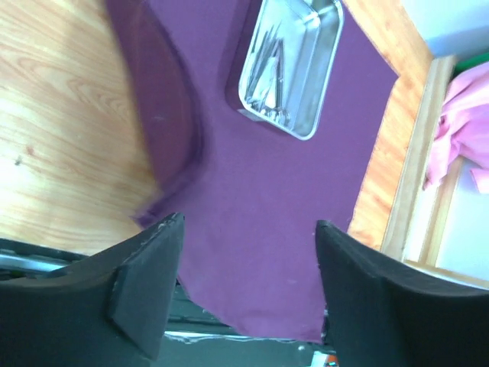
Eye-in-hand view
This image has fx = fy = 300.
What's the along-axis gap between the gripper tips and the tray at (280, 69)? 0.371 m
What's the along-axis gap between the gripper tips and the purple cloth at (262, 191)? 0.219 m
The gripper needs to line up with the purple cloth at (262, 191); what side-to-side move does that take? Right by 0.017 m
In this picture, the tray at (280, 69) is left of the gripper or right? Right
